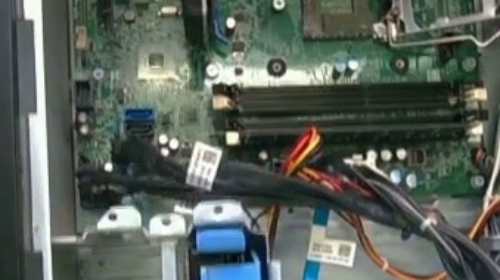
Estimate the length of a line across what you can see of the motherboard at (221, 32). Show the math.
True span ~ 23.6 cm
Opposite edges: (74, 32), (471, 32)
Apparent span = 471 - 74 = 397 px
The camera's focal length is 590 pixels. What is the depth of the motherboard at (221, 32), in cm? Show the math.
Depth = focal length * true span / apparent span = 590 * 23.6 / 397 = 35.1 cm
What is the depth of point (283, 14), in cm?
35.3
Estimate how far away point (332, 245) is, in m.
0.31
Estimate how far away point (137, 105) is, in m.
0.34
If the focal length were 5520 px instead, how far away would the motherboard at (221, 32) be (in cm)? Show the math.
Depth = focal length * true span / apparent span = 5520 * 23.6 / 397 = 328.1 cm
